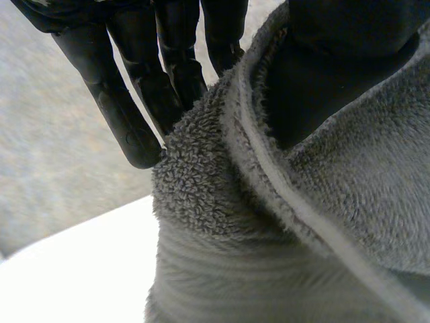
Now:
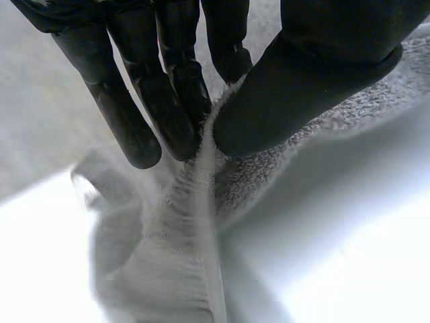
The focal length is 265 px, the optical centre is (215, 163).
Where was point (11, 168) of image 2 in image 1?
[49, 209]
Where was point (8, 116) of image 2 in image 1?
[55, 162]
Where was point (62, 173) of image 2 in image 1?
[92, 218]
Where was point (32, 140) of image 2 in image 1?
[71, 185]
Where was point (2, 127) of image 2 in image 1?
[48, 172]
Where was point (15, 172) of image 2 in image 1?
[52, 214]
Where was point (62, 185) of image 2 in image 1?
[88, 232]
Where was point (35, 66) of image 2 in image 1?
[85, 120]
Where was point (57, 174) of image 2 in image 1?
[88, 219]
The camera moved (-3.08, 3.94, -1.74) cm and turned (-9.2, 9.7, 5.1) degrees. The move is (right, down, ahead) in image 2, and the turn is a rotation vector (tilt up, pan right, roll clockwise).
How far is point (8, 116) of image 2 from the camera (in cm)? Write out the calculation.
Match in image 1: (55, 162)
Lens distortion: small
Corrected for the turn = (55, 162) rotated by (9.2, -9.7, -5.1) degrees = (-17, 135)
Shift in x = -17 - 8 = -25 px
Pixels from centre = -17 - 215 = -232 px
Depth = (focal length * move right - pixels from centre * move ahead) / shift = (265 * (-3.08) - (-232) * (-1.74)) / (-25) = (-816.2 - 403.68) / (-25) = -1219.88 / (-25) = 48.8 cm
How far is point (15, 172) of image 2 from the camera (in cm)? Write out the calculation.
Match in image 1: (52, 214)
Lens distortion: small
Corrected for the turn = (52, 214) rotated by (9.2, -9.7, -5.1) degrees = (-8, 192)
Shift in x = -8 - 15 = -23 px
Pixels from centre = -8 - 215 = -223 px
Depth = (focal length * move right - pixels from centre * move ahead) / shift = (265 * (-3.08) - (-223) * (-1.74)) / (-23) = (-816.2 - 388.02) / (-23) = -1204.22 / (-23) = 52.4 cm
